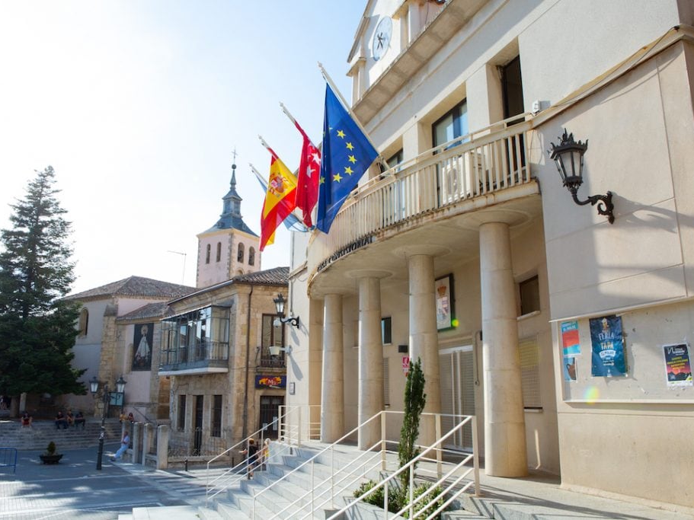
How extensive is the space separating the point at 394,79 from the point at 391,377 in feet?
24.0

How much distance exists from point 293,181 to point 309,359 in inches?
222

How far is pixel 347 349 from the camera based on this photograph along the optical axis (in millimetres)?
16580

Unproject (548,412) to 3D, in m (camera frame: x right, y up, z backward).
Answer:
(3.30, -2.49, -9.34)

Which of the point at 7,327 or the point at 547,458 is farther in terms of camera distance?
the point at 7,327

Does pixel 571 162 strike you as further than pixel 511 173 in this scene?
No

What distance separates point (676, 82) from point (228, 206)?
196ft

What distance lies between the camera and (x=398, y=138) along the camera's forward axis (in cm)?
1364

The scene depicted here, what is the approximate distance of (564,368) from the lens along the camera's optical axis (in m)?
7.60

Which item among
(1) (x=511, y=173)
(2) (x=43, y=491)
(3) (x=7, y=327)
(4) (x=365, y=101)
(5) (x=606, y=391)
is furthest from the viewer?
(3) (x=7, y=327)

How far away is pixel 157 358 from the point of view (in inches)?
1492

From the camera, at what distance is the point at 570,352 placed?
7.53 metres

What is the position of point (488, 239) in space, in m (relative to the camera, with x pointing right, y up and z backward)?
(2.31, 0.34, -9.30)

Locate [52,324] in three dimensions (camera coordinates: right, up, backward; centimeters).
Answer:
(-1865, -410, -3577)

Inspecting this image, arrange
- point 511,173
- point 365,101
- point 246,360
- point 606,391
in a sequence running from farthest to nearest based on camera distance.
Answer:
point 246,360 > point 365,101 > point 511,173 > point 606,391

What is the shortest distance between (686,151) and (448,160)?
4084 mm

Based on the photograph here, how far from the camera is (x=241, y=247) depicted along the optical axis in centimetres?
6050

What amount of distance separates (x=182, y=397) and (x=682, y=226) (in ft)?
99.2

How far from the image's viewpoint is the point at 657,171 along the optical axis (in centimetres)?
672

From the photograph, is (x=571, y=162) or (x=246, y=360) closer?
(x=571, y=162)

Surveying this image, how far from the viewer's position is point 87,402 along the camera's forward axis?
4037 centimetres

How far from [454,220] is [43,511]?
42.0ft

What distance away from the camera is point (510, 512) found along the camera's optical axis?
5.89 meters
